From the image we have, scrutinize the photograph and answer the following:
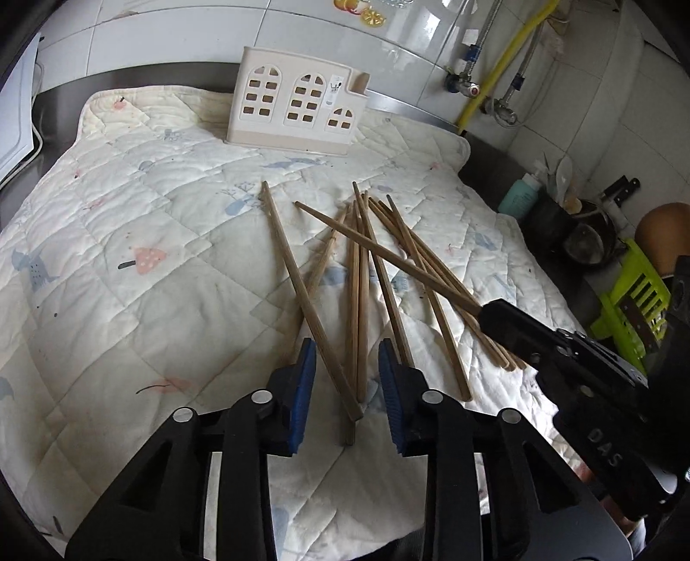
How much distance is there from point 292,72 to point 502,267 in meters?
0.372

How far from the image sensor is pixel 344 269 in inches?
8.17

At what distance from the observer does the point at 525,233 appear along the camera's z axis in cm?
48.8

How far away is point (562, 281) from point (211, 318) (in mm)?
573

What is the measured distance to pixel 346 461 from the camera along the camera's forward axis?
111 mm

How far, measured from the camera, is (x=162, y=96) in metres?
0.264

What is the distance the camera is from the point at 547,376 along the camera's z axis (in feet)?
0.282

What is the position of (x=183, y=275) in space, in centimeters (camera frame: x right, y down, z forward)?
(-10.8, -0.2, 15.1)

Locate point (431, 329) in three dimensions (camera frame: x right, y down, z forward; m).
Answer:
(0.064, 0.039, 0.194)

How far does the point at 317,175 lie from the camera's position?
30.9 cm

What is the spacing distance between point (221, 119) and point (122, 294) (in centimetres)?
34.3

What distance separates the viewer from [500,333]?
0.385ft

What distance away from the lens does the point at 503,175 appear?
1.915ft

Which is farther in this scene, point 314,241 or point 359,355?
point 314,241

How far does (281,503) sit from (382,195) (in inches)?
13.04

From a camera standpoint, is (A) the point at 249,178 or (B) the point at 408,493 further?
(A) the point at 249,178

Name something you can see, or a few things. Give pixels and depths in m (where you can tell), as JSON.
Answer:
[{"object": "teal bottle", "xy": [520, 194], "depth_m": 0.474}, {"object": "chopstick", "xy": [382, 252]}, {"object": "quilted white mat", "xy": [129, 267], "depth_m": 0.136}, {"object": "green rack", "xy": [633, 298]}]

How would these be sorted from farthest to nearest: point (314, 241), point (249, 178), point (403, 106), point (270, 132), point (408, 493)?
1. point (403, 106)
2. point (270, 132)
3. point (249, 178)
4. point (314, 241)
5. point (408, 493)
